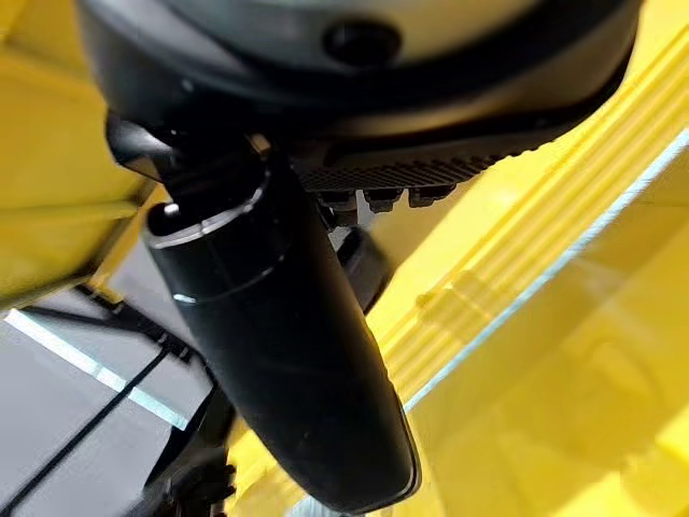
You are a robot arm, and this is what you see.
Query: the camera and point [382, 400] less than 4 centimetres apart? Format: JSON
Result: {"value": false}
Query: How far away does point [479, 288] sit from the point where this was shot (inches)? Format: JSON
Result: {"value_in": 9.4}
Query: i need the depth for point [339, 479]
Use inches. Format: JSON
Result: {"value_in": 2.9}
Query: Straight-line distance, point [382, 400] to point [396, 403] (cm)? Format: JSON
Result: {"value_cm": 1.1}
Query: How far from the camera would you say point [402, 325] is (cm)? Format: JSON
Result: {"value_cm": 26.1}
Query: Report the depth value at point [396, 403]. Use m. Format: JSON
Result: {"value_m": 0.085}
